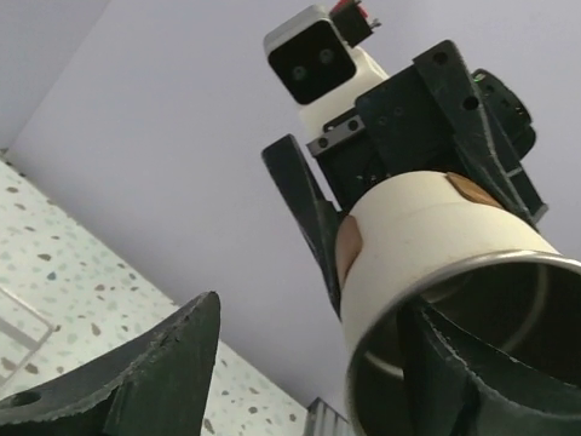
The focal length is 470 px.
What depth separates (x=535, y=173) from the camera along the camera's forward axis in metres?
0.74

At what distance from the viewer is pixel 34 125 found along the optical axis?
2.904 feet

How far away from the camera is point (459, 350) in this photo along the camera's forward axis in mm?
90

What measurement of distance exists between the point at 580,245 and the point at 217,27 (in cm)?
71.0

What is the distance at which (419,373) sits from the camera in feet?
0.35

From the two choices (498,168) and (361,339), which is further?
(498,168)

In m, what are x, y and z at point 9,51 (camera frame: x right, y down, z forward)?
(-0.400, -0.237, 0.709)

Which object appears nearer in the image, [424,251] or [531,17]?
[424,251]

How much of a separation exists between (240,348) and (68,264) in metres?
0.34

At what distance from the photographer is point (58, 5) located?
0.72m

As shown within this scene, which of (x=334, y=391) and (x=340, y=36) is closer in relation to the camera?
(x=340, y=36)

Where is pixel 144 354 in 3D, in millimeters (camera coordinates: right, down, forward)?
(-29, 27, 96)

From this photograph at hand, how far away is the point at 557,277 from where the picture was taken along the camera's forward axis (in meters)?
0.14

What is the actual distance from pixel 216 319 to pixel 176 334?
36mm

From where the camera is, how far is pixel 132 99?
0.84m

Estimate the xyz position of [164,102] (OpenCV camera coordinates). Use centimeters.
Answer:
(-21.5, -19.8, 83.3)

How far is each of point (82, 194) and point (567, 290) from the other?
2.938 ft

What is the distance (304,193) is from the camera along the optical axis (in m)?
0.24

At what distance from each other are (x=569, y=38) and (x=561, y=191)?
24.2 cm

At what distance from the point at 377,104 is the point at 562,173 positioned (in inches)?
24.63

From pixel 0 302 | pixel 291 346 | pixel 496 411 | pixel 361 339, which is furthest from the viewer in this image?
pixel 291 346

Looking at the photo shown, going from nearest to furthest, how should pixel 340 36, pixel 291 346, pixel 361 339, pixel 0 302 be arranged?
pixel 361 339 < pixel 340 36 < pixel 0 302 < pixel 291 346

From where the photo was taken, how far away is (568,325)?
13.5 cm
